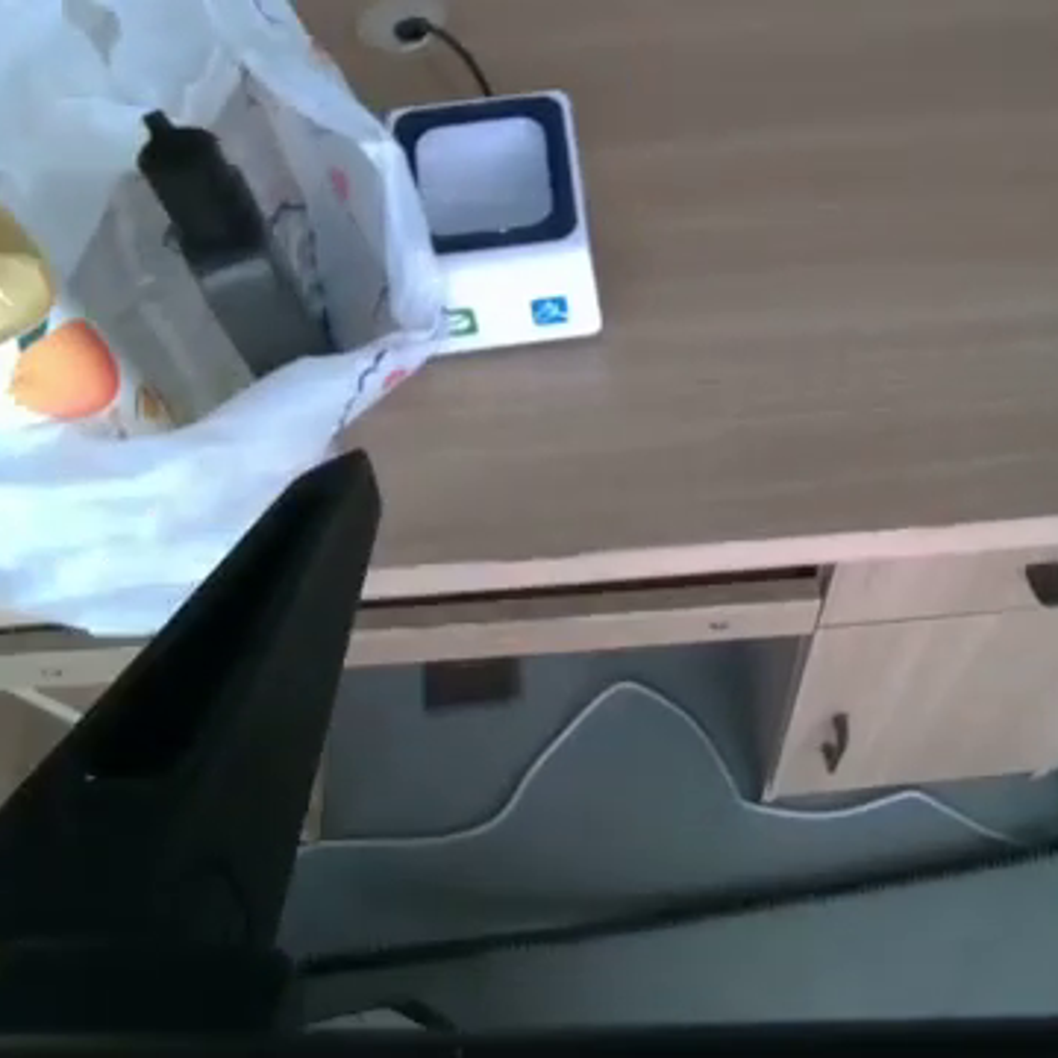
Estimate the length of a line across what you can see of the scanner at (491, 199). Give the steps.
Real size ≈ 12.5 cm
Opposite edges: (476, 97), (514, 343)
Apparent size = √((514 - 476)² + (343 - 97)²) = 249 px
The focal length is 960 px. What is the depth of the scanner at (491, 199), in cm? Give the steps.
Distance from the camera = focal length · real size / apparent size = 960 · 12.5 / 249 = 48.2 cm
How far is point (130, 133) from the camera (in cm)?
51.1
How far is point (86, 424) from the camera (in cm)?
37.9
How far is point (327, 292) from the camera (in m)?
0.492
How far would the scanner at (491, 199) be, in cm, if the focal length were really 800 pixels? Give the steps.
Distance from the camera = focal length · real size / apparent size = 800 · 12.5 / 249 = 40.2 cm
